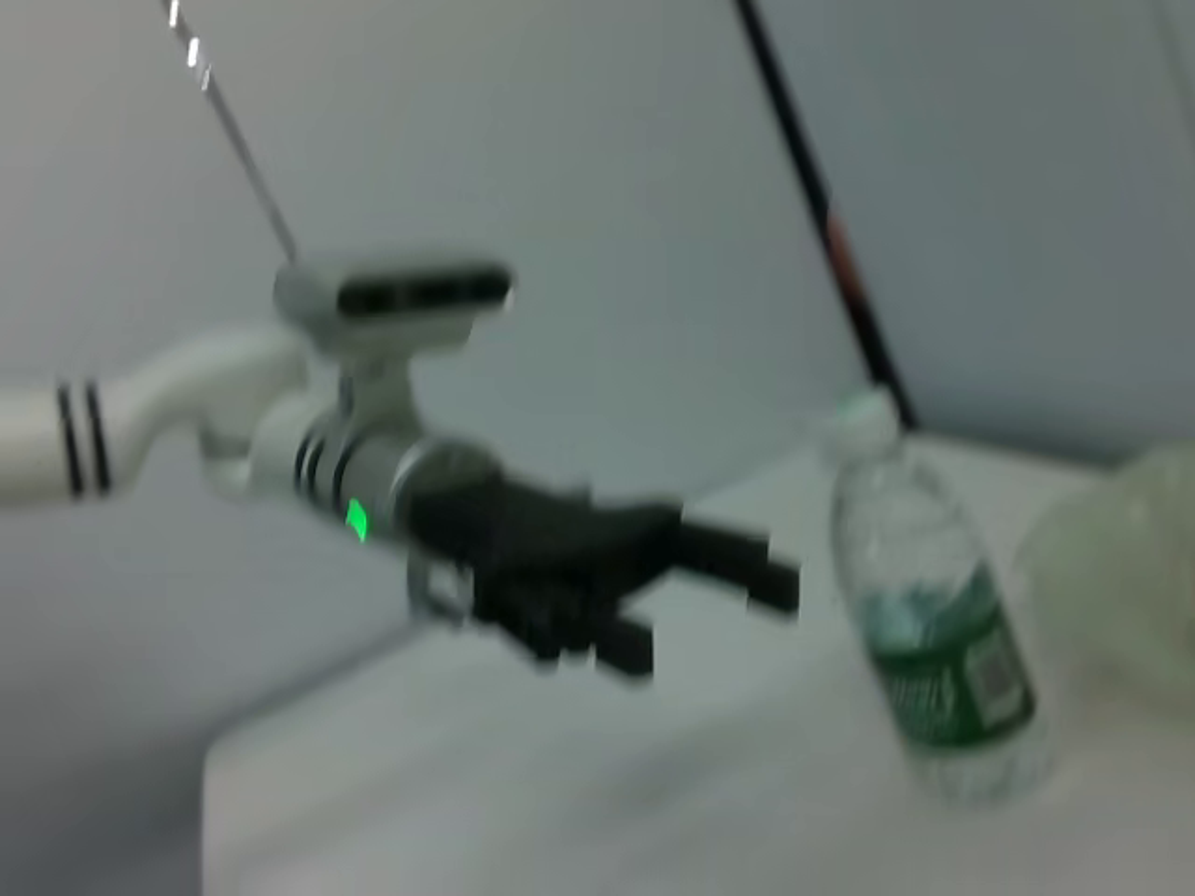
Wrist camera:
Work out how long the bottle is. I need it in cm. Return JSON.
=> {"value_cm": 17.2}
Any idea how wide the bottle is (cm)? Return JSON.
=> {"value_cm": 5.5}
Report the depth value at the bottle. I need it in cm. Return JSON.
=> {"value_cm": 43.5}
